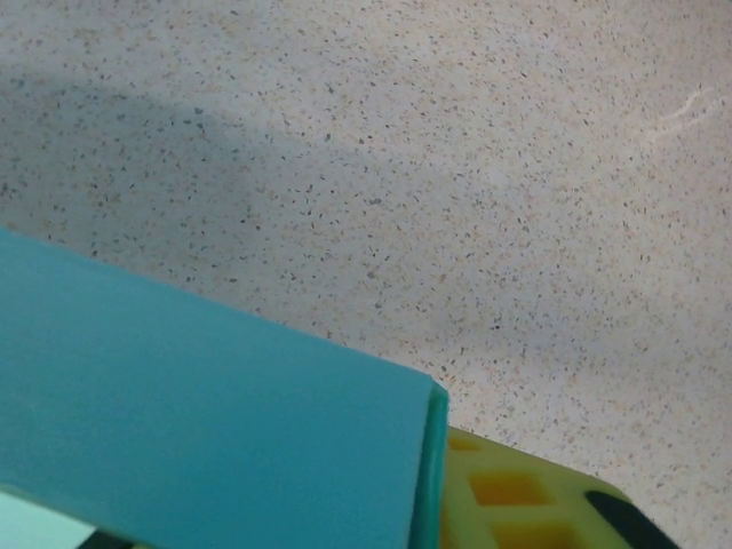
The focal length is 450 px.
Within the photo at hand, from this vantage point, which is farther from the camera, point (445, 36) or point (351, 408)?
point (445, 36)

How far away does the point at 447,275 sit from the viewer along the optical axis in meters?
0.265

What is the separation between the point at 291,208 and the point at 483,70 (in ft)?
0.569

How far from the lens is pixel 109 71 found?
233mm

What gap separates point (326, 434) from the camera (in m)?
0.069

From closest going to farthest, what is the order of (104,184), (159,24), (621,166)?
(104,184)
(159,24)
(621,166)

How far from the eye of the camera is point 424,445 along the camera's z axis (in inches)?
2.99

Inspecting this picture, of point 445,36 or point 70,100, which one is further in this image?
point 445,36

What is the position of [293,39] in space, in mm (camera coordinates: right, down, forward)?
(-45, -145, 270)

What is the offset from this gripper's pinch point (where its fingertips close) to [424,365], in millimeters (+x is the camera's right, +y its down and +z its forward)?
(30, 13, 155)

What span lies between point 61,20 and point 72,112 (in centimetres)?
5.3

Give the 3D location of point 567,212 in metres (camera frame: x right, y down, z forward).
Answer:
(0.136, -0.045, 0.302)

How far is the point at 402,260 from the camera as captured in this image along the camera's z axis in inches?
10.16

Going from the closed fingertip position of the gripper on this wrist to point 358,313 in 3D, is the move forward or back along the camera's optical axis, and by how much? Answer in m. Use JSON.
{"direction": "forward", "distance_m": 0.150}

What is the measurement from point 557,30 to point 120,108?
0.312 meters

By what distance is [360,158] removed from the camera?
10.43 inches

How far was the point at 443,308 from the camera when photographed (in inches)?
10.19

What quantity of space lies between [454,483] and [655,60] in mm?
430

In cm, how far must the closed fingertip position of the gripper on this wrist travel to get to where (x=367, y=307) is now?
15.4

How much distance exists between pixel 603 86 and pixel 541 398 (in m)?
0.244

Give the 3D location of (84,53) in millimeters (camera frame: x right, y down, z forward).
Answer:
(-148, -118, 231)

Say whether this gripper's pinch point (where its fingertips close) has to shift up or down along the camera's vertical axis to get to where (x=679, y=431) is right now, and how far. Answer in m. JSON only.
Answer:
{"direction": "down", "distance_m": 0.065}

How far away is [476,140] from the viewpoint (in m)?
0.293

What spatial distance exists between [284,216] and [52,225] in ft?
0.359

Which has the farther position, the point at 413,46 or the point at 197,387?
the point at 413,46

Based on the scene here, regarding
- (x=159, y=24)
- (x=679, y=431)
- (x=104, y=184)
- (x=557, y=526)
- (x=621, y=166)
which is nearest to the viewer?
(x=557, y=526)

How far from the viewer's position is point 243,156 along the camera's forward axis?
0.801 ft
